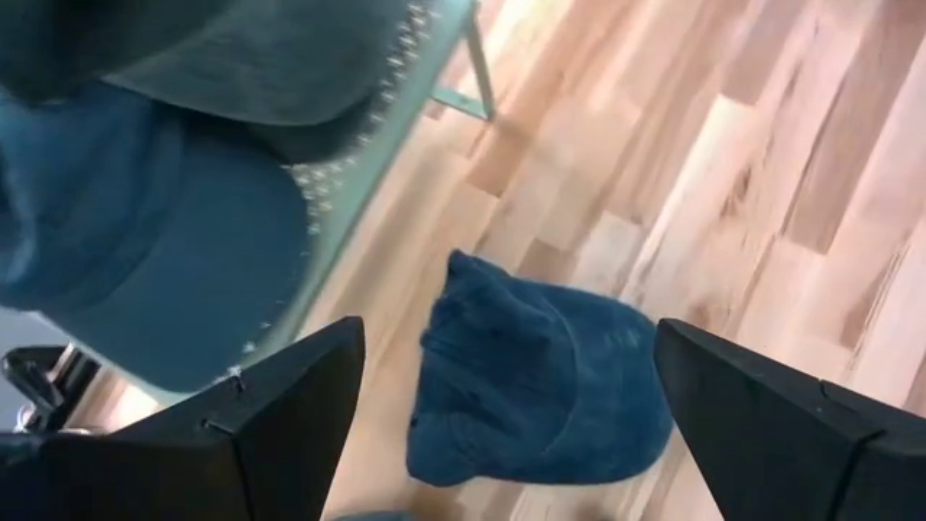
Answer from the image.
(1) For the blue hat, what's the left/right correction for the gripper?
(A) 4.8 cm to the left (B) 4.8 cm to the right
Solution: (B)
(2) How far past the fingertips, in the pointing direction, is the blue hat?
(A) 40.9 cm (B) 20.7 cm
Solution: (B)
